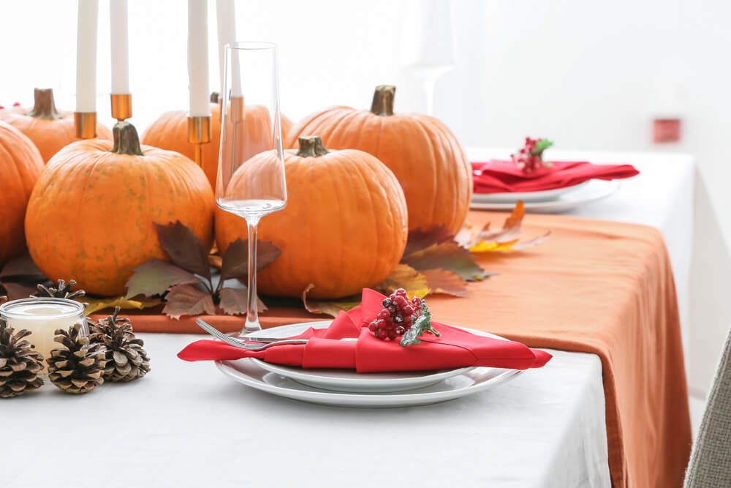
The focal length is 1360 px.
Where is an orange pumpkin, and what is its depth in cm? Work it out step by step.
Location: (325, 222)
Opposite edges: (216, 222), (406, 222)
Span in the image = 406 − 216 = 190 px
Real span ≈ 20.2 cm
Depth = focal length × real span ÷ span in the image = 1360 × 20.2 ÷ 190 = 144.6 cm
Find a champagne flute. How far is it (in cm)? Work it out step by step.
Location: (251, 149)
Opposite edges: (251, 42), (251, 331)
Span in the image = 331 − 42 = 289 px
Real span ≈ 27.0 cm
Depth = focal length × real span ÷ span in the image = 1360 × 27.0 ÷ 289 = 127.1 cm
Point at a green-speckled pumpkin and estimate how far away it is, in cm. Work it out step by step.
Location: (112, 208)
Opposite edges: (28, 245), (201, 170)
Span in the image = √((201 − 28)² + (245 − 170)²) = 189 px
Real span ≈ 19.6 cm
Depth = focal length × real span ÷ span in the image = 1360 × 19.6 ÷ 189 = 141.0 cm
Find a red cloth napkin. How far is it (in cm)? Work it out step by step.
Location: (379, 350)
Opposite edges: (177, 353), (549, 356)
Span in the image = √((549 − 177)² + (356 − 353)²) = 372 px
Real span ≈ 32.1 cm
Depth = focal length × real span ÷ span in the image = 1360 × 32.1 ÷ 372 = 117.4 cm
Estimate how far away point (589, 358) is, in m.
1.29
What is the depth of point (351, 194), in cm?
144.8
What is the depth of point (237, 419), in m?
1.13
